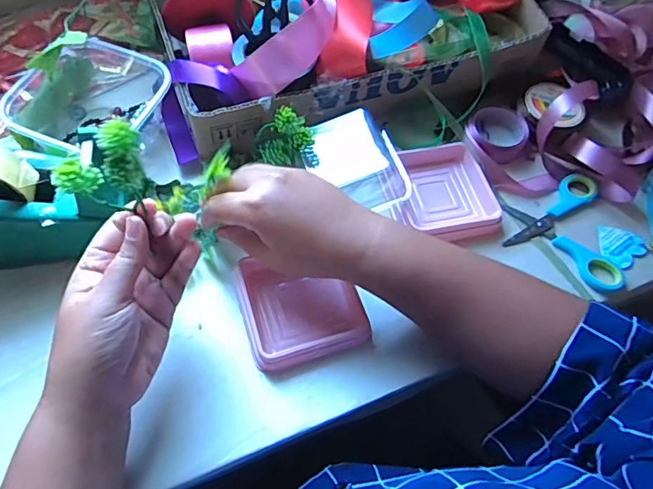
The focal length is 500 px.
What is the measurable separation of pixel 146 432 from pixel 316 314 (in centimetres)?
14.8

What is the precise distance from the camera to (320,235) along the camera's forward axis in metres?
0.345

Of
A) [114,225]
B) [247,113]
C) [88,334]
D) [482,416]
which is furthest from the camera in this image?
[482,416]

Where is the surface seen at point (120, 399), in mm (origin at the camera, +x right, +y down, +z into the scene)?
(-125, 93, 308)

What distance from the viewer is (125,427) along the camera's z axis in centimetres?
32.9

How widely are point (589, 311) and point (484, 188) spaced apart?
14.6cm

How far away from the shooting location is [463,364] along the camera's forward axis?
0.377 m

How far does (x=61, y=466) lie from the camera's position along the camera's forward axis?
285 mm

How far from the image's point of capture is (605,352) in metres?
0.346

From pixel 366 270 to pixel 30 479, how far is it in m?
0.232

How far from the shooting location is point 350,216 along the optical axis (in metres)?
0.356

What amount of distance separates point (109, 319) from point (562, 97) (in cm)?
43.6

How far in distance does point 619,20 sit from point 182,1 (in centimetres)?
45.4

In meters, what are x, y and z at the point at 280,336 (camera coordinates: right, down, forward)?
(-0.036, 0.071, 0.396)

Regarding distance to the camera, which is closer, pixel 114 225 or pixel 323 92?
pixel 114 225

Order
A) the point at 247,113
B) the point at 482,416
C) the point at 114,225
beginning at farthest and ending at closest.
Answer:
the point at 482,416 > the point at 247,113 > the point at 114,225

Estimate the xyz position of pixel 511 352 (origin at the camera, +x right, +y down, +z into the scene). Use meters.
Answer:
(0.128, 0.074, 0.359)

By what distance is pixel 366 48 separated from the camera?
43.6 centimetres

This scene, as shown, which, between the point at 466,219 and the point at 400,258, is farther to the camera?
the point at 466,219

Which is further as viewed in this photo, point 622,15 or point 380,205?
point 622,15

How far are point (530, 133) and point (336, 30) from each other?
0.214 metres

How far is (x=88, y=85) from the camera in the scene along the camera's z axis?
1.606 ft

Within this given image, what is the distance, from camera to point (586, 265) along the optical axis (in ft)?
1.462
